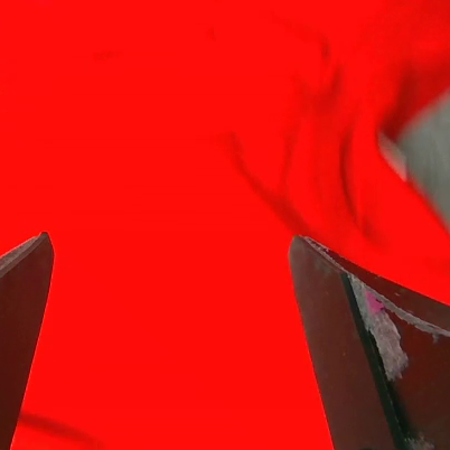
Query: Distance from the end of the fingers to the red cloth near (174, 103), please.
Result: 188 millimeters
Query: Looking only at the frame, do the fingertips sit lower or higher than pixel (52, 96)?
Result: lower
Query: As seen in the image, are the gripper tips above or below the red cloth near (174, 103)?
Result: below
